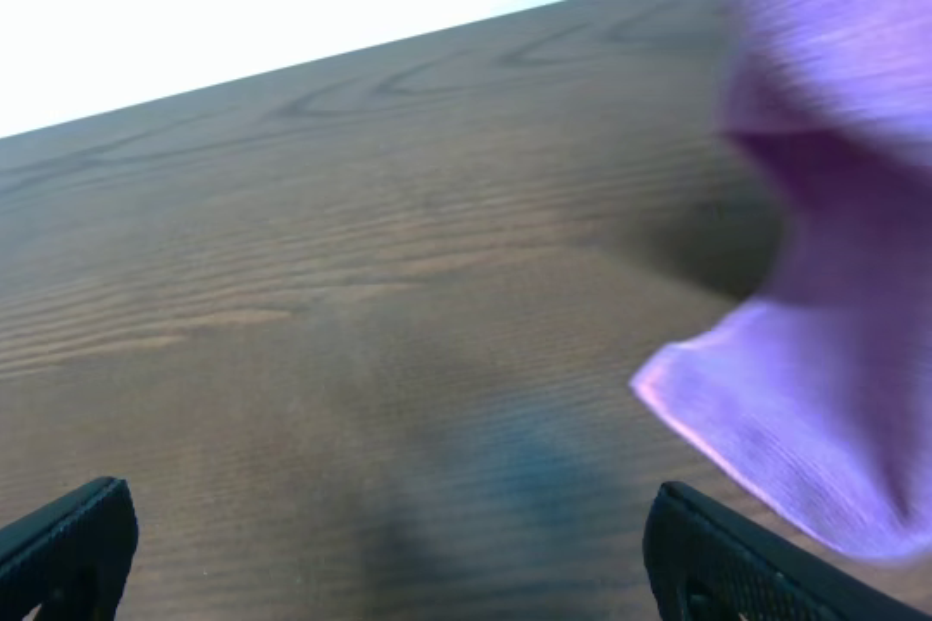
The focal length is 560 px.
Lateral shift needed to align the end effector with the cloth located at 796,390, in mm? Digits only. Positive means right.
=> 174
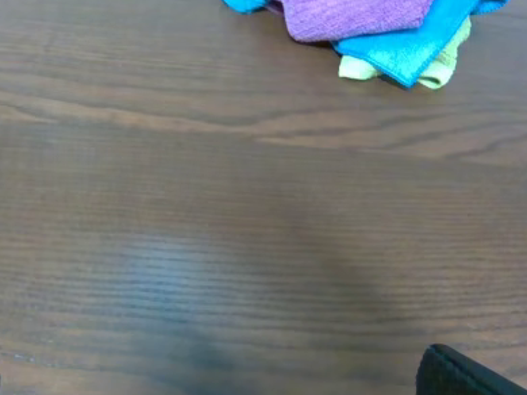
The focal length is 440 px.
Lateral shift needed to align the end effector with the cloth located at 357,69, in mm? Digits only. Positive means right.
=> 125
